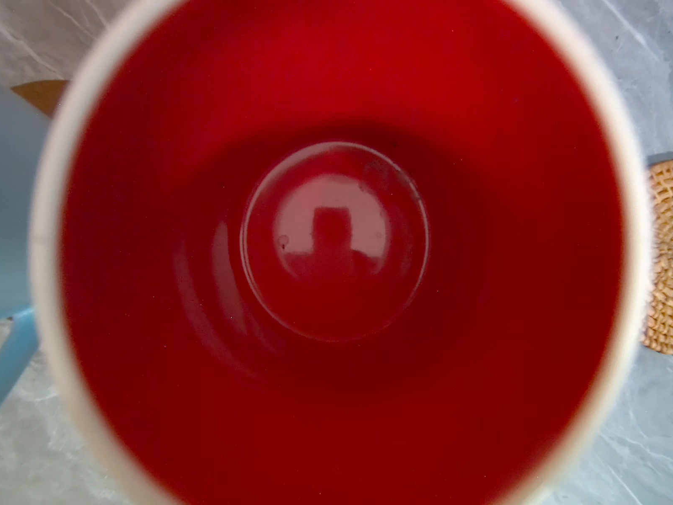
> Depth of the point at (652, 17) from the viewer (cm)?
16.8 centimeters from the camera.
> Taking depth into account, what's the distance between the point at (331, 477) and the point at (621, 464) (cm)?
Roughly 21.2 centimeters in a straight line.
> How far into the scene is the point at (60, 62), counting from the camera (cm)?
Maybe 14.3 centimeters.
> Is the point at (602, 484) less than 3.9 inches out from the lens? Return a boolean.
false
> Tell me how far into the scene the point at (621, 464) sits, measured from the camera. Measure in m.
Roughly 0.168 meters.
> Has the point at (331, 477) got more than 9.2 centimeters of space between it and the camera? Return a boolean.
false
